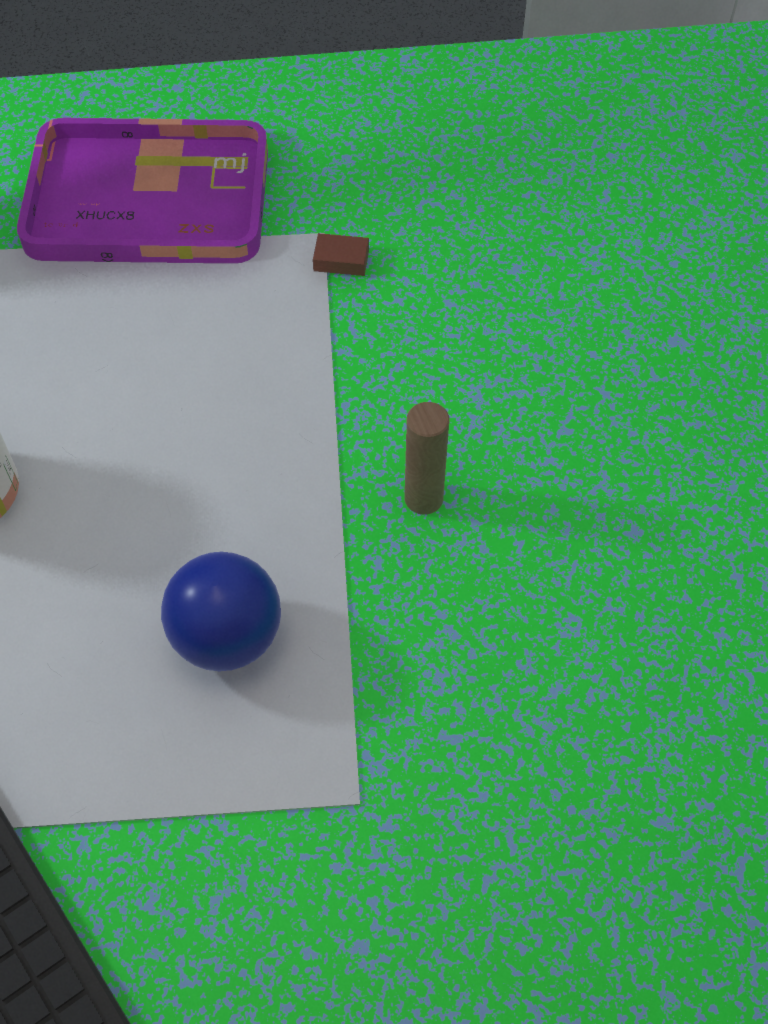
In this image, the depth of pixel (88, 61) is roughly 2054 millimeters.
In this image, the depth of the cylinder seen at (426, 457) is roughly 738 millimeters.
In this image, the depth of the block seen at (341, 254) is roughly 884 millimeters.
In this image, the depth of the tray seen at (145, 191) is roughly 928 millimeters.
In this image, the depth of pixel (206, 221) is roughly 913 millimeters.
In this image, the depth of the ball seen at (221, 611) is roughly 686 millimeters.
Pixel (80, 969) is at a depth of 638 millimeters.
The camera sees pixel (206, 167) at a depth of 940 millimeters.
